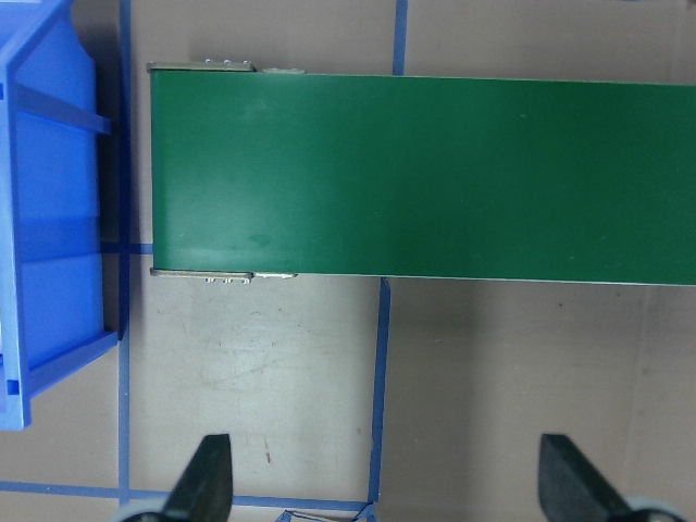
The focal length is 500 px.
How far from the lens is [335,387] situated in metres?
0.473

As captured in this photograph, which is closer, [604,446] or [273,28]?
[273,28]

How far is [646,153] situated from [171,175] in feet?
1.186

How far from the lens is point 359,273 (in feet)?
1.286

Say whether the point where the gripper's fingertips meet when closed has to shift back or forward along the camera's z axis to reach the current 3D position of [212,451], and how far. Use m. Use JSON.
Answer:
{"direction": "back", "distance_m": 0.029}

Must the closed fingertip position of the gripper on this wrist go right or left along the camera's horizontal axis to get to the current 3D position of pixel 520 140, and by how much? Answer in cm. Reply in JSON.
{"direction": "right", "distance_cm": 11.5}

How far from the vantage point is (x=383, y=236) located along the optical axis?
0.389 m

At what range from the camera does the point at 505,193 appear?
385 millimetres

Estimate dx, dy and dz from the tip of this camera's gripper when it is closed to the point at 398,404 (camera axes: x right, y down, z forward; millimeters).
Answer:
(32, 75, 314)

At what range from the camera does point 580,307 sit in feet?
1.519

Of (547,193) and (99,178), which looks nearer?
(547,193)

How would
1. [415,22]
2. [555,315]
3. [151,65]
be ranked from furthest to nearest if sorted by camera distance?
[555,315]
[415,22]
[151,65]

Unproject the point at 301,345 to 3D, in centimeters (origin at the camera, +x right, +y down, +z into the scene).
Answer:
(-4.6, 7.6, 46.9)

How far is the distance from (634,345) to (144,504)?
0.489 m

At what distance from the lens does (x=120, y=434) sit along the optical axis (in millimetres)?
480

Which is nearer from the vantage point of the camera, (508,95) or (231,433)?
(508,95)

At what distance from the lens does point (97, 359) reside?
473 millimetres

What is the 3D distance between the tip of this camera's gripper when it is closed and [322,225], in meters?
0.247

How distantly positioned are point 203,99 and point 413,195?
0.569 ft

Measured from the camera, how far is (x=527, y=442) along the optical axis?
47.8 cm

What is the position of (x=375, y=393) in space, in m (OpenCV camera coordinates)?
(0.023, 0.122, 0.473)

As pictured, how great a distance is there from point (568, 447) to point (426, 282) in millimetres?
329

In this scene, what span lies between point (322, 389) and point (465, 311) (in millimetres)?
152

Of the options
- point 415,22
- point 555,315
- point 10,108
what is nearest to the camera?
point 10,108

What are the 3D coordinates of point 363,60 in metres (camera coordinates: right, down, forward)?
(0.011, -0.177, 0.440)

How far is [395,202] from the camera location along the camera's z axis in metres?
0.386

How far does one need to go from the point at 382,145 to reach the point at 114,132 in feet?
0.801
